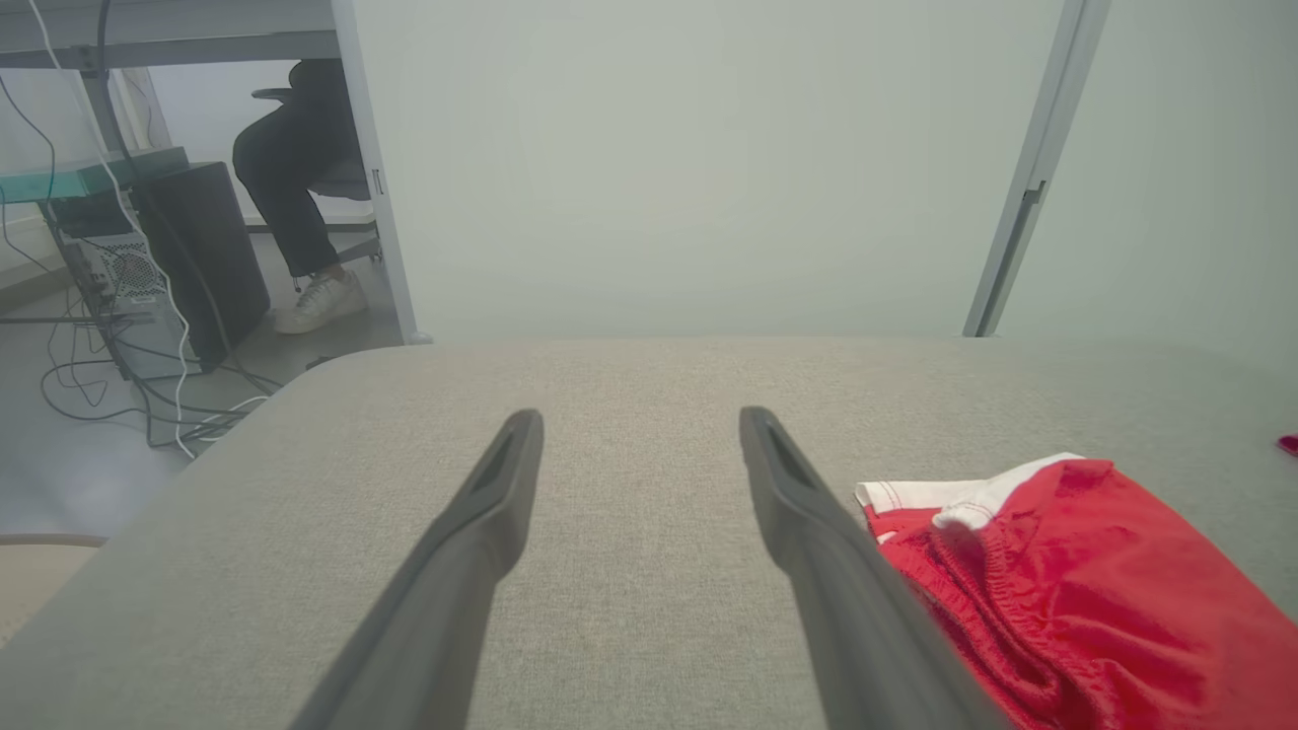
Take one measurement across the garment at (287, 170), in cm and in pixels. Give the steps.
Physical size ≈ 28.3 cm
Edges: (242, 180), (345, 159)
Size in pixels = √((345 - 242)² + (180 - 159)²) = 105 px
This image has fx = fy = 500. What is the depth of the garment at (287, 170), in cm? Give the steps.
Depth = focal length × physical size / size in pixels = 500 × 28.3 / 105 = 134.8 cm
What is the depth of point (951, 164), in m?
0.744
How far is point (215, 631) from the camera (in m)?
0.229
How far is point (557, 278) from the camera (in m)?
0.815
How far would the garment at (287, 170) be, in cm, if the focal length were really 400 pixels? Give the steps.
Depth = focal length × physical size / size in pixels = 400 × 28.3 / 105 = 107.8 cm
